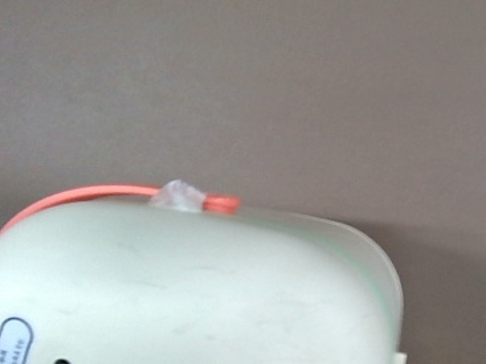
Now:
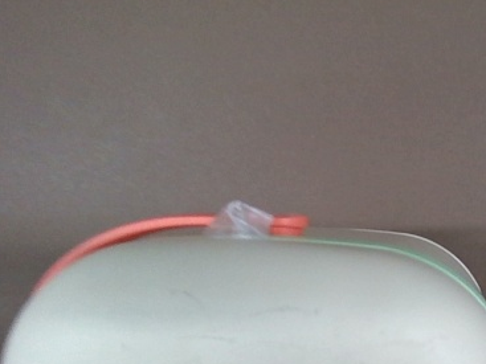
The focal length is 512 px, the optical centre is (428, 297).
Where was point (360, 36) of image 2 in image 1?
[321, 44]
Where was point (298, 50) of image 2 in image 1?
[265, 49]
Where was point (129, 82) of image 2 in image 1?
[108, 56]
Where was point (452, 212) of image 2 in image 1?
[385, 209]
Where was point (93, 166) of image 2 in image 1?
[67, 127]
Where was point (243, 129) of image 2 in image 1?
[208, 112]
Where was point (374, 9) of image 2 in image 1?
[335, 23]
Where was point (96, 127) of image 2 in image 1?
[73, 92]
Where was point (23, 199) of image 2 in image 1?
out of view
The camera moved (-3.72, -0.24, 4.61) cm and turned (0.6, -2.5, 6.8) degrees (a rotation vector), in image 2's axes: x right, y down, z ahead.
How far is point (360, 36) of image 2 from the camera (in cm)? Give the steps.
Match in image 1: (321, 44)
Lens distortion: small
Without the rotation = (321, 44) rotated by (-0.6, 2.5, -6.8) degrees = (316, 66)
Parallax in x = 316 - 360 = -44 px
Pixels from centre = 316 - 428 = -112 px
Depth = (focal length * move right - pixels from centre * move ahead) / parallax = (512 * (-3.72) - (-112) * 4.61) / (-44) = (-1904.64 - (-516.32)) / (-44) = -1388.32 / (-44) = 31.6 cm
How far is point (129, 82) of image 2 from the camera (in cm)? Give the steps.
Match in image 1: (108, 56)
Lens distortion: small
Without the rotation = (108, 56) rotated by (-0.6, 2.5, -6.8) degrees = (115, 106)
Parallax in y = 106 - 82 = 24 px
Pixels from centre = 106 - 297 = -191 px
Depth = (focal length * move down - pixels from centre * move ahead) / parallax = (512 * (-0.24) - (-191) * 4.61) / 24 = (-122.88 - (-880.51)) / 24 = 757.63 / 24 = 31.6 cm
